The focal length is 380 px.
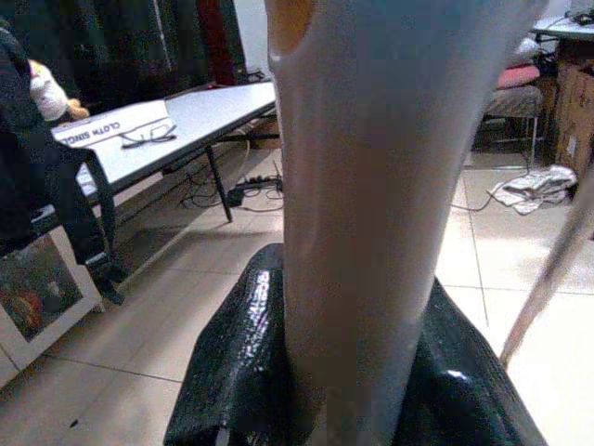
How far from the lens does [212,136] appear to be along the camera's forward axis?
0.871 metres

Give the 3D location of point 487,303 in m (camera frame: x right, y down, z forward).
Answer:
(0.554, 0.241, 1.116)

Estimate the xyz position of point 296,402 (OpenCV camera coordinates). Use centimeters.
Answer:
(-0.1, 2.9, 6.1)

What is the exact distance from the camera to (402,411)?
62 millimetres

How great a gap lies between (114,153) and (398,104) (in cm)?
89.7

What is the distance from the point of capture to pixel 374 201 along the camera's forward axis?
60 mm

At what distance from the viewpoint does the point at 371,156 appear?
0.056 meters

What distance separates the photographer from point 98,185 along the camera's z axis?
2.052ft

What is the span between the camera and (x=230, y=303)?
0.073 metres

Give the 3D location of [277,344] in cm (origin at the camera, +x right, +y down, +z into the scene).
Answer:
(-0.4, 2.0, 6.1)

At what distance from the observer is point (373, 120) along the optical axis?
5.4 centimetres

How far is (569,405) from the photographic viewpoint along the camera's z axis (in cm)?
82.9

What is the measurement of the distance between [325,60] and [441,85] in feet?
0.054

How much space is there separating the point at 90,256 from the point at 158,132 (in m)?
0.496

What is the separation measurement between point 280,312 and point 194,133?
2.898 feet

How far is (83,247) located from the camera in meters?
0.535

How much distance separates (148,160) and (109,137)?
1.196 ft

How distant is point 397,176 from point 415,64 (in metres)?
0.016
